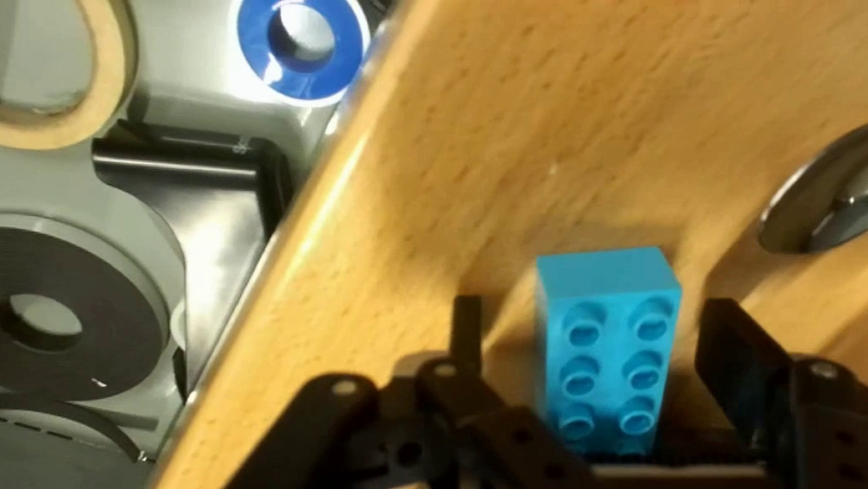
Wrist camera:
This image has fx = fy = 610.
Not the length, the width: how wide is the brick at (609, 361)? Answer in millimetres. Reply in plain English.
The breadth of the brick at (609, 361) is about 32 mm.
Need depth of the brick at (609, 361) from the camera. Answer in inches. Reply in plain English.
In camera coordinates, the brick at (609, 361) has a depth of 6.0 in.
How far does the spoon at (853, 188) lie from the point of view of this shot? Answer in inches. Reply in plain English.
Seen from the camera, the spoon at (853, 188) lies at a depth of 5.6 in.
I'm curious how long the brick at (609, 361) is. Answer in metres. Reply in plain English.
The longest measurement of the brick at (609, 361) is around 0.056 m.
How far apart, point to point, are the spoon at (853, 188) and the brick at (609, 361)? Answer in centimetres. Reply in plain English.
Measured point to point, the spoon at (853, 188) and the brick at (609, 361) are 6.8 cm apart.
